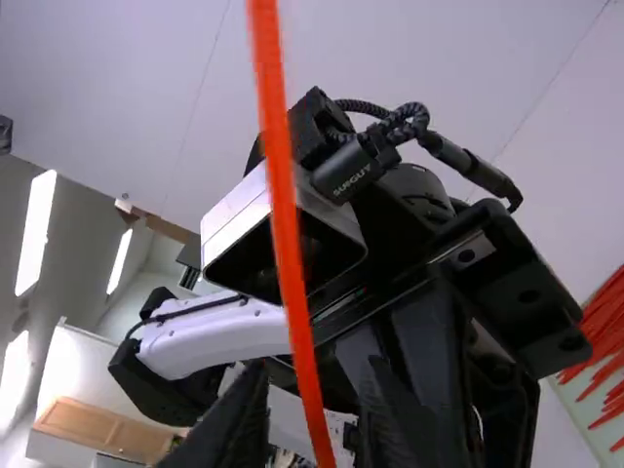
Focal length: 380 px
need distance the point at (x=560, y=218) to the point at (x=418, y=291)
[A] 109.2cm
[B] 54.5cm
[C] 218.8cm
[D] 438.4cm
[B] 54.5cm
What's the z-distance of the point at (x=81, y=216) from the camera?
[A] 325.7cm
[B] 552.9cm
[A] 325.7cm
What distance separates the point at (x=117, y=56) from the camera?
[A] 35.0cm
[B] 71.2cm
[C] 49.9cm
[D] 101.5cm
[B] 71.2cm
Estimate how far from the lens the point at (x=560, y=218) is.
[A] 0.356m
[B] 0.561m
[B] 0.561m
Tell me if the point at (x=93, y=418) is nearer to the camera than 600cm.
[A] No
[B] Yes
[B] Yes
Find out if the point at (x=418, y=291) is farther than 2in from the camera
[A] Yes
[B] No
[A] Yes
